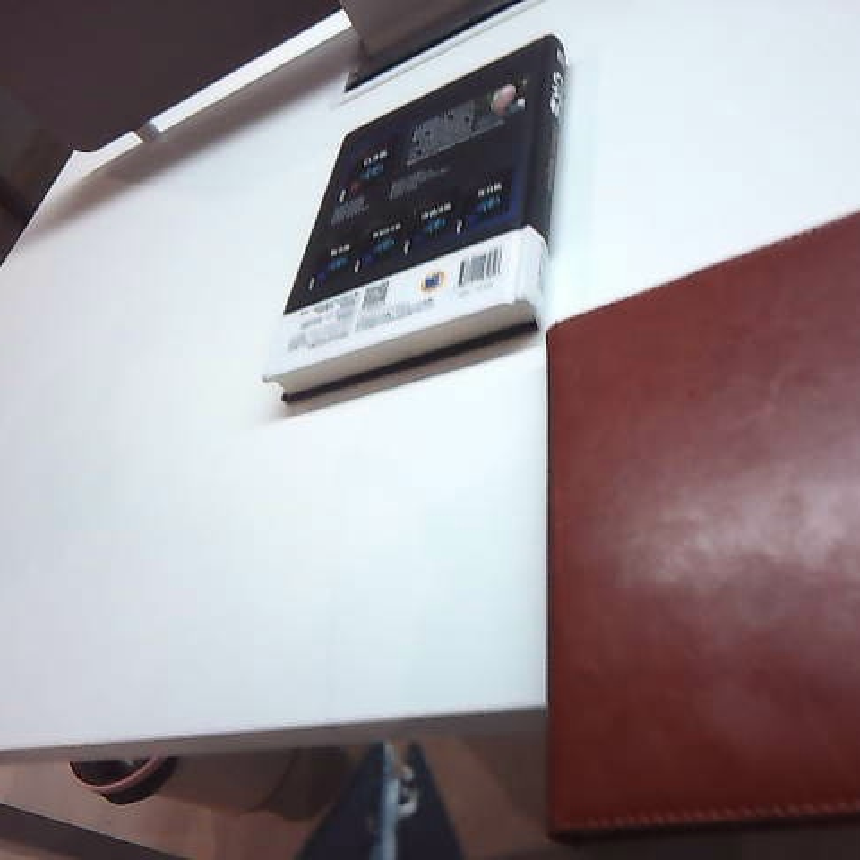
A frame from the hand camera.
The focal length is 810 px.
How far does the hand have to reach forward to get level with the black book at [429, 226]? approx. 409 mm
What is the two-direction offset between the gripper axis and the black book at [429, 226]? left by 21 mm and down by 68 mm
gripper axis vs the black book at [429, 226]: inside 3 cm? no
